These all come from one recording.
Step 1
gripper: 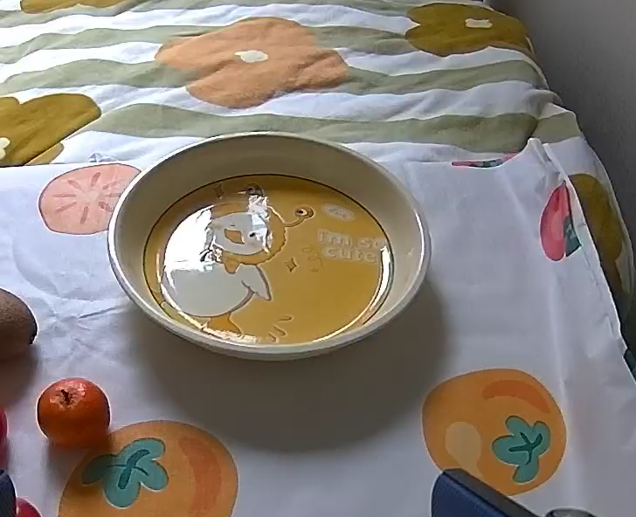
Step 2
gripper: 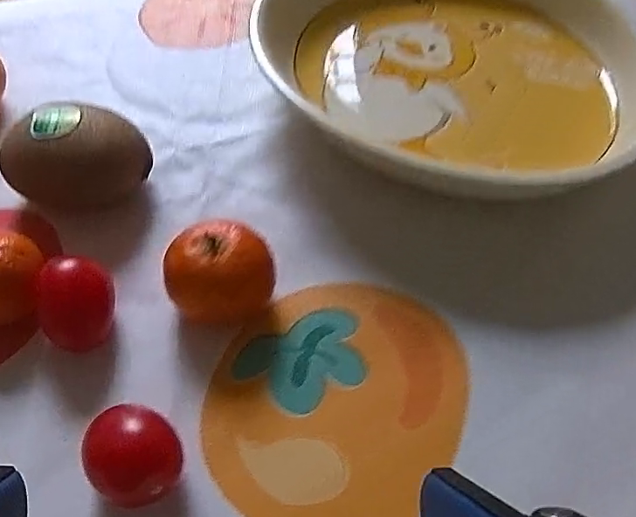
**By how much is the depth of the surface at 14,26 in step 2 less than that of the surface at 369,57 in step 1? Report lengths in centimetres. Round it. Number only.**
65

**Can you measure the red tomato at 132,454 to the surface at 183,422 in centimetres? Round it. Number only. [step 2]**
3

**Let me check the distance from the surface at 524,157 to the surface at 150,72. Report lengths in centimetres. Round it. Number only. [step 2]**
18

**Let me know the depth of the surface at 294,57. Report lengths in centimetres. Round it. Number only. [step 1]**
98

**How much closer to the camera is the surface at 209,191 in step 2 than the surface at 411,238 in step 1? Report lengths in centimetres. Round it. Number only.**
15

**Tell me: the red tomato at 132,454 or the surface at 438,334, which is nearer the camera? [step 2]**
red tomato at 132,454

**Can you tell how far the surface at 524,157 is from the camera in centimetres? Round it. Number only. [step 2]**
27

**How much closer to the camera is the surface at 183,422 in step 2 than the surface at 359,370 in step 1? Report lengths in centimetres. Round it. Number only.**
16

